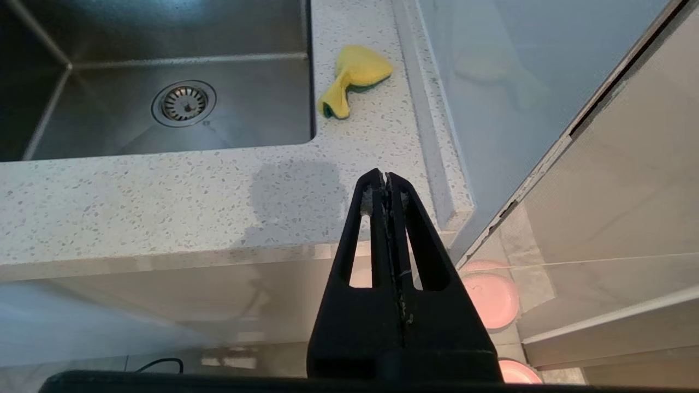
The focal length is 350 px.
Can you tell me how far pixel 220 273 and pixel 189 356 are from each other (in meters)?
0.362

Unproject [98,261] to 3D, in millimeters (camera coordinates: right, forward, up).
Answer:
(-210, 288, -53)

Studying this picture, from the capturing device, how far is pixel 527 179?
0.201 meters

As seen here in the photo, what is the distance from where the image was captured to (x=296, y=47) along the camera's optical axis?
0.697 m

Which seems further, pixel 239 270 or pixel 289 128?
pixel 289 128

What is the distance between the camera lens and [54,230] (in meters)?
0.293

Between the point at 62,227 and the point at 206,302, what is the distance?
15.4cm

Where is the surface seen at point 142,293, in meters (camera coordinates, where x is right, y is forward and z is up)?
(-0.212, 0.353, -0.098)

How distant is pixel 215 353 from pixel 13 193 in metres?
0.392

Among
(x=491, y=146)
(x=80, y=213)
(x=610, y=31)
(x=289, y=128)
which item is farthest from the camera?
(x=289, y=128)

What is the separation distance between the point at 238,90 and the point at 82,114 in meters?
0.275

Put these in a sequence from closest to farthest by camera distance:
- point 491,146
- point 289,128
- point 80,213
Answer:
point 491,146 → point 80,213 → point 289,128

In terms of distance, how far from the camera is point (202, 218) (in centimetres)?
30.0

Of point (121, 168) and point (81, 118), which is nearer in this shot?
point (121, 168)

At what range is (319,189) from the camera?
31.7cm

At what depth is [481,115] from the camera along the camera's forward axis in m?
0.251

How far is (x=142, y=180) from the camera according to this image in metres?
0.314

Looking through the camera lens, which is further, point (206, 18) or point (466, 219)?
point (206, 18)

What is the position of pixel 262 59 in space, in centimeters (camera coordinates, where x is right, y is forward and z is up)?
(-17.9, 69.8, 27.3)

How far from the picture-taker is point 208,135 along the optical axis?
60.5 centimetres

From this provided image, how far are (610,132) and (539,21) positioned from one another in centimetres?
6.5

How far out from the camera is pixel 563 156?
178mm

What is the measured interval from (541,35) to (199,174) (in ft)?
0.922
